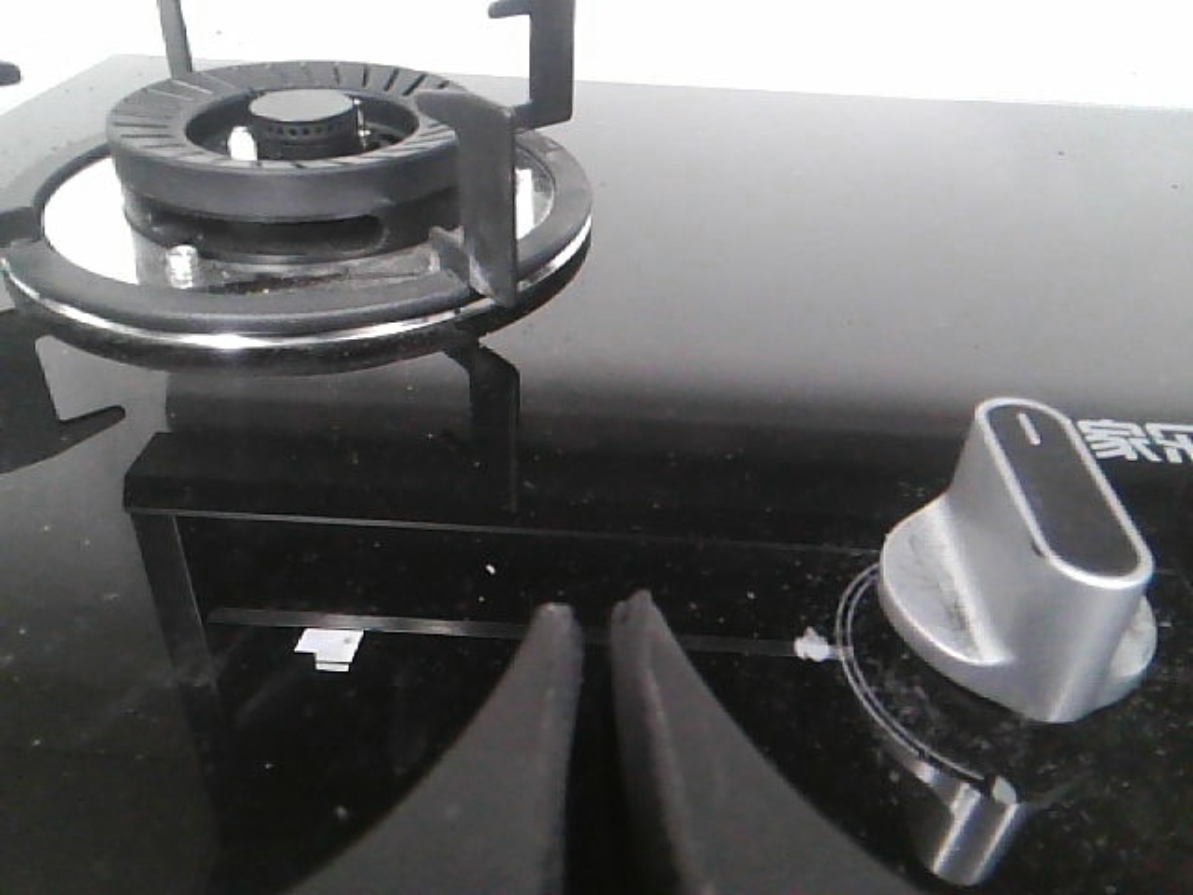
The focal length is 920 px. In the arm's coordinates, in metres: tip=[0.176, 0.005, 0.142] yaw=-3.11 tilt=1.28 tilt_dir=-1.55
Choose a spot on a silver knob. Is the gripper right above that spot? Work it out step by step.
Silver knob: at (1022, 560)
Going straight down, the gripper lands at: (579, 823)
Gap right in the picture ≈ 0.064 m
Gap up in the picture ≈ 0.022 m
Picture right, in the arm's axes = (cos(yaw), sin(yaw)) = (cos(-3.11), sin(-3.11)) = (-1.000, -0.032)
Picture up, in the arm's axes = (-sin(yaw), cos(yaw)) = (0.032, -1.000)
Move = gap right * picture right + gap up * picture up = 0.064 * (-1.000, -0.032) + 0.022 * (0.032, -1.000) = (-0.063, -0.024) m
Target = tip + move = (0.176, 0.005) + (-0.063, -0.024) = (0.113, -0.019) m
Length of the move = sqrt((-0.063)^2 + (-0.024)^2) = 0.067 m
Lined up (within 0.02 m)? 0.067 >= 0.02, so no
